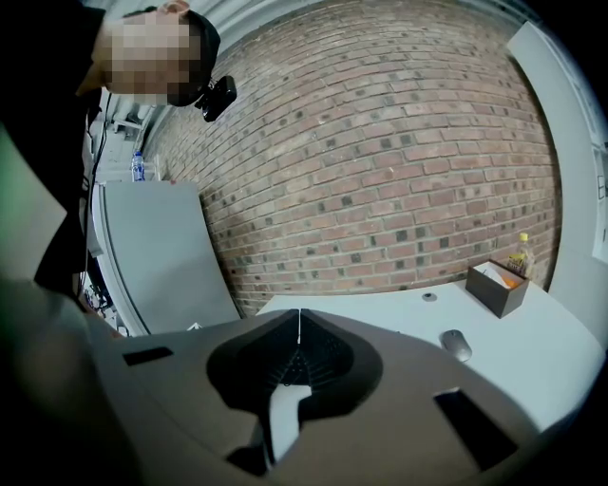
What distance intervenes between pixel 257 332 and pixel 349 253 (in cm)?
55.6

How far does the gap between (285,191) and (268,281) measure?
0.485 metres

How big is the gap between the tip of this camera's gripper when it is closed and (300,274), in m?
0.588

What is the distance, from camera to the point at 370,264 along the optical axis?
1.827ft

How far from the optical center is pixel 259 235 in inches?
27.89

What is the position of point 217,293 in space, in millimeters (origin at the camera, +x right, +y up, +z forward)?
(-501, -318, 734)

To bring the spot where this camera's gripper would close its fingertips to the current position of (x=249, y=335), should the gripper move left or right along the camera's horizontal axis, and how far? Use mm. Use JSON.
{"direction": "left", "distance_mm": 20}

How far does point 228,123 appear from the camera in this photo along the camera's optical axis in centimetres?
61.5

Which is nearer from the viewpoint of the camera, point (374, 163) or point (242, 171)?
point (374, 163)

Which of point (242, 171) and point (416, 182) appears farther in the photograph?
point (242, 171)

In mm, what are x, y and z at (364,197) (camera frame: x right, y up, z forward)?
(232, 157, 506)

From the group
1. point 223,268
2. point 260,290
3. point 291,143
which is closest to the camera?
point 291,143

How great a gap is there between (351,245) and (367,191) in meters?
0.222

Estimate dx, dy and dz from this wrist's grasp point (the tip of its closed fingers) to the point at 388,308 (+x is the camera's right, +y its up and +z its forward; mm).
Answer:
(319, -199, 344)

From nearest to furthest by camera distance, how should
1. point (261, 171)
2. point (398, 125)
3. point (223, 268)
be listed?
point (398, 125) < point (261, 171) < point (223, 268)

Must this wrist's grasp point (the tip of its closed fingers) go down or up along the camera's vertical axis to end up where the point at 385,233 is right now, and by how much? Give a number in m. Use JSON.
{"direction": "up", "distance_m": 0.078}

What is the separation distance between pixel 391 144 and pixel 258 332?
2.093ft

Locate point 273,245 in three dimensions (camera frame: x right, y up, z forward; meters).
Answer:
(-0.147, -0.029, 0.694)

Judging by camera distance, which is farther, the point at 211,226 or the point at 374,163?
the point at 211,226

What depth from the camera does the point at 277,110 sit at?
0.519m

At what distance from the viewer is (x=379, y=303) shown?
49.3cm

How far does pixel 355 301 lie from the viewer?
1.809ft

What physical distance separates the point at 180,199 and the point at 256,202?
0.431 metres

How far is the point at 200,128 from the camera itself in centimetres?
68.8

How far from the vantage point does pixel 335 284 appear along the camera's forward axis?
0.631 m

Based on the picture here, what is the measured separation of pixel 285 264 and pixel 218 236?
19.17 inches

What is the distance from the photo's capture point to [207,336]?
0.178ft
